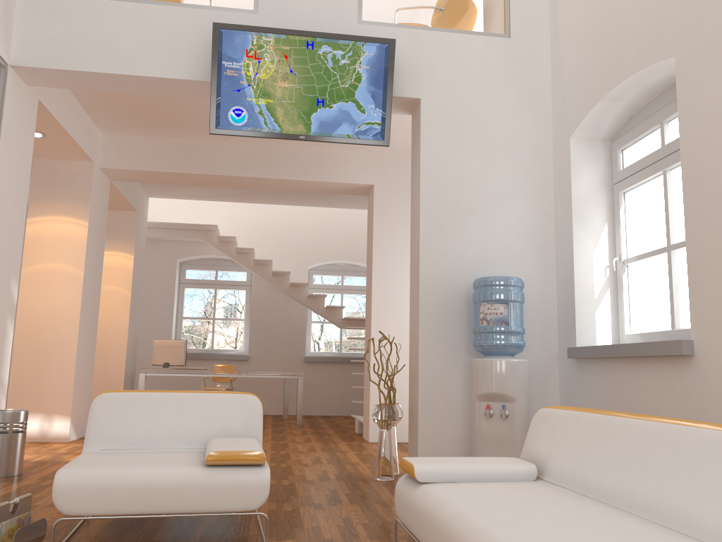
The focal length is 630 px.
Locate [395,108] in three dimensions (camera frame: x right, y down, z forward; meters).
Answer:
(0.29, -1.38, 5.29)

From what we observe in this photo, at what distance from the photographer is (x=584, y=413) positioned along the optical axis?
251 cm

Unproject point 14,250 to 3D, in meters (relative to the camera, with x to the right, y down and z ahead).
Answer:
(-2.72, -0.16, 4.91)

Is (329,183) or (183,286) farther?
(183,286)

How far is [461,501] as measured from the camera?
2.16 meters

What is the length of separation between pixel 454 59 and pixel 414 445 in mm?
3127

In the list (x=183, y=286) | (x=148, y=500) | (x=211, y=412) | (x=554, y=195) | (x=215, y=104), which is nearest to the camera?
(x=148, y=500)

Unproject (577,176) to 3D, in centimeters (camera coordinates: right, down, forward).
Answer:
(168, -73, 483)

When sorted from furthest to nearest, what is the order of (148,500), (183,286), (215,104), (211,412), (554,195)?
(183,286) > (554,195) > (215,104) > (211,412) > (148,500)

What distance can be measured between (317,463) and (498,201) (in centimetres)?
268

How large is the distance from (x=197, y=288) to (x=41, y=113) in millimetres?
5892

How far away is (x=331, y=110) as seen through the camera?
4.84 metres

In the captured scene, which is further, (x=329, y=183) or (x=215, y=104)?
(x=329, y=183)

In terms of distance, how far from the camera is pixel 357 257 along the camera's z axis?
37.3 feet

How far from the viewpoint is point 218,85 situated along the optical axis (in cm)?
471

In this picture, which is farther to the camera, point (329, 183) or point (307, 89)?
point (329, 183)

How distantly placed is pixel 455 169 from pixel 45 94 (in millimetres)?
3586

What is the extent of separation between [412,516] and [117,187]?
6.66 m

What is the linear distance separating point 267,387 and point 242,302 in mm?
2754

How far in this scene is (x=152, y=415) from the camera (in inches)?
132

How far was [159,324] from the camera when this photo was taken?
422 inches

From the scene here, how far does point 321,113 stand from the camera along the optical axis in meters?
4.83

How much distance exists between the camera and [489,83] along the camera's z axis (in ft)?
17.0
